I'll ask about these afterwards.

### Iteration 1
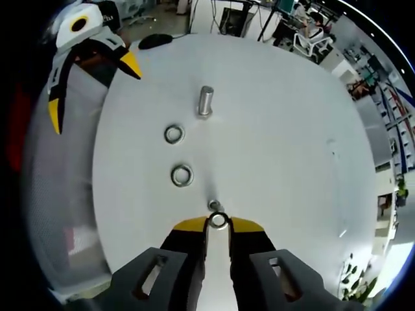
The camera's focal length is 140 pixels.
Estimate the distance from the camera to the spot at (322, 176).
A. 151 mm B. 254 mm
B
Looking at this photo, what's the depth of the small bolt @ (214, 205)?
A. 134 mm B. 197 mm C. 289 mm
B

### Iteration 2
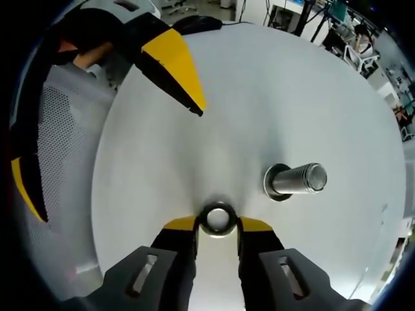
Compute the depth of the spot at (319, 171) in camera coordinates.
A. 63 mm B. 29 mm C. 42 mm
A
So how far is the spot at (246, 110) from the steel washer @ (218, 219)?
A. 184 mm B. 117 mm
B
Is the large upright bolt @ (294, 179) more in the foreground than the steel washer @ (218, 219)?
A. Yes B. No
A

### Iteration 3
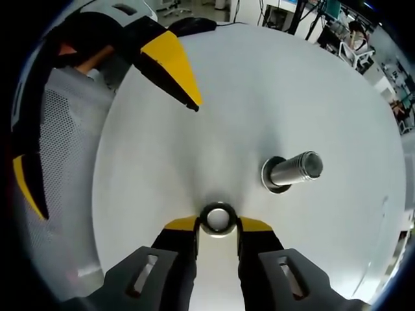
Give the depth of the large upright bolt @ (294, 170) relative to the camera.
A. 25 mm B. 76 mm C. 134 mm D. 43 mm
B
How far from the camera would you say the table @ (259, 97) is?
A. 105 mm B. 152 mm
B
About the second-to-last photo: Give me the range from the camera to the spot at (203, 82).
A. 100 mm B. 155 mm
B
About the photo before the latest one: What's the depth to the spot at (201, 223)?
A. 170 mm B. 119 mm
B
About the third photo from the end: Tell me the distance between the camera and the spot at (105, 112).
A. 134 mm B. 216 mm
B
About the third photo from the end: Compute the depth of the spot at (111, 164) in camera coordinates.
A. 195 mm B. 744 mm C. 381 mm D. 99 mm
A
